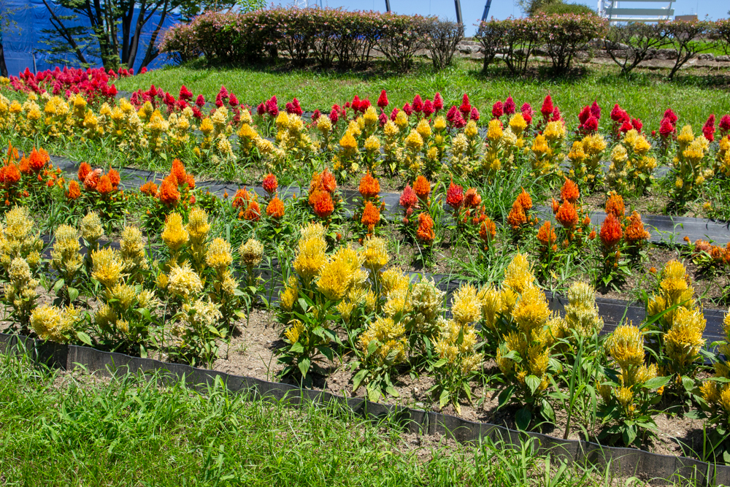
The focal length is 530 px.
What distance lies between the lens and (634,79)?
418 inches

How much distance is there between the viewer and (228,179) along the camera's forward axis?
500 centimetres

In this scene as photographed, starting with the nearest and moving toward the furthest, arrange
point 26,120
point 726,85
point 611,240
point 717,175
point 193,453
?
point 193,453 → point 611,240 → point 717,175 → point 26,120 → point 726,85

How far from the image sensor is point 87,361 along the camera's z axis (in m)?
2.70

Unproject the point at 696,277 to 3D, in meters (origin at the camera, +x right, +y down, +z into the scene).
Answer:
(2.16, 0.22, 3.44)

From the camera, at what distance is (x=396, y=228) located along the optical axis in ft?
13.0

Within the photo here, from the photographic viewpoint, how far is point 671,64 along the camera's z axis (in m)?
12.8

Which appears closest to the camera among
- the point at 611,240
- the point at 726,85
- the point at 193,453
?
the point at 193,453

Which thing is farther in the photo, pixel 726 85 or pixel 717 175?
pixel 726 85

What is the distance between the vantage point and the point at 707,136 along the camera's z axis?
15.6 ft

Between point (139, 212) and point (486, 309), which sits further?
point (139, 212)

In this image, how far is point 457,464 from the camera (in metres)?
2.07

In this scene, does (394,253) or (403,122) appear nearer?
(394,253)

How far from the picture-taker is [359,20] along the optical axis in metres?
12.1

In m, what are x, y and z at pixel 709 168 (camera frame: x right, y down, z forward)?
(2.96, -0.65, 4.54)

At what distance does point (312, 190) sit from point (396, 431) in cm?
197

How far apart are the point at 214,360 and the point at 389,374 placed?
3.09ft

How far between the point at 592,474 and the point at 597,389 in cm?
34

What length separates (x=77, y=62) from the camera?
18750 mm

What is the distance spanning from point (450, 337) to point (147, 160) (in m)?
4.20

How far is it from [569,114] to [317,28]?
22.8 ft

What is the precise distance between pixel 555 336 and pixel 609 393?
0.34 metres

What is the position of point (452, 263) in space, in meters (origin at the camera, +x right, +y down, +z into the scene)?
(0.59, 0.13, 3.54)
